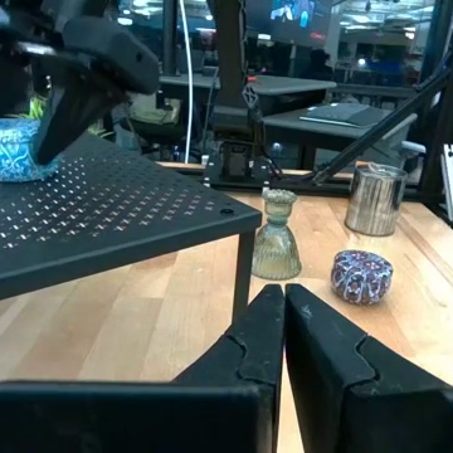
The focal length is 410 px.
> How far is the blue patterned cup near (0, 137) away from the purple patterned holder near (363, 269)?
about 338 millimetres
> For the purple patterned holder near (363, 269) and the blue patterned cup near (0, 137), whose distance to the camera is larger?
the purple patterned holder
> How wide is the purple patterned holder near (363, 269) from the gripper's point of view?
about 58 millimetres
